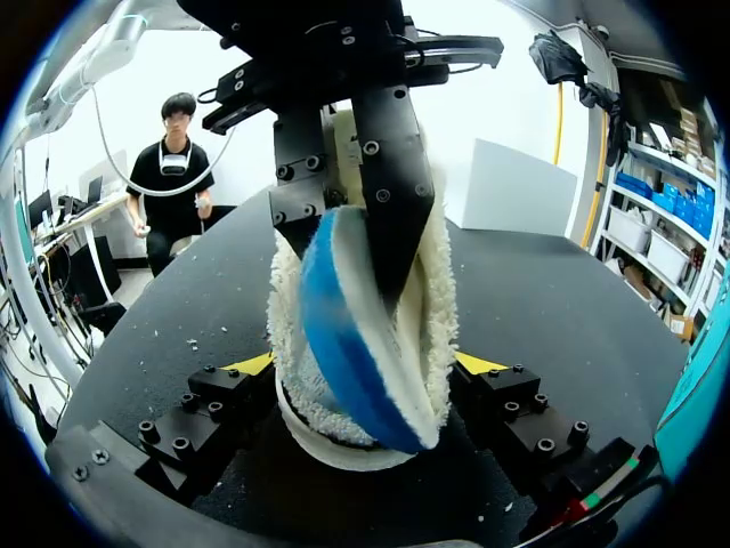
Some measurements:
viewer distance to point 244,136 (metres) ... 1.309
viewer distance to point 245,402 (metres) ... 0.068
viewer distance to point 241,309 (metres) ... 0.158
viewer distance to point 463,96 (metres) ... 1.237
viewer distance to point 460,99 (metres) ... 1.252
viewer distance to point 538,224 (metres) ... 0.362
